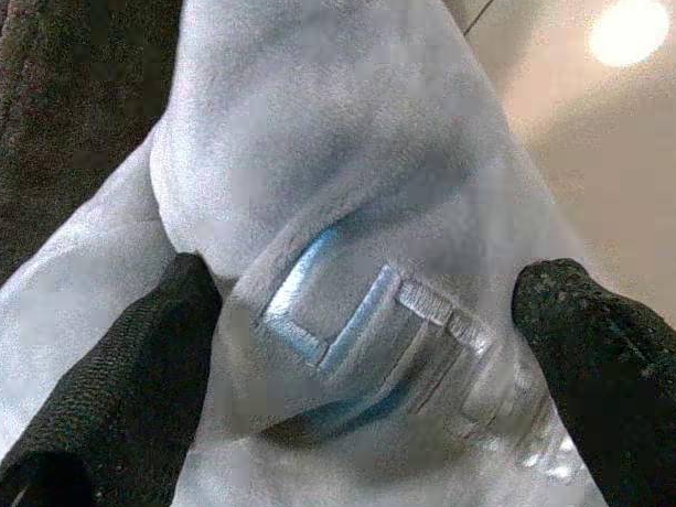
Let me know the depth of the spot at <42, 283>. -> About 0.098 m.
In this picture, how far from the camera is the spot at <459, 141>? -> It's 0.089 m away.
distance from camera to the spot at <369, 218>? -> 0.086 m from the camera.
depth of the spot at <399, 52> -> Depth: 0.081 m.
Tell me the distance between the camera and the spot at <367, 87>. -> Around 0.081 m.
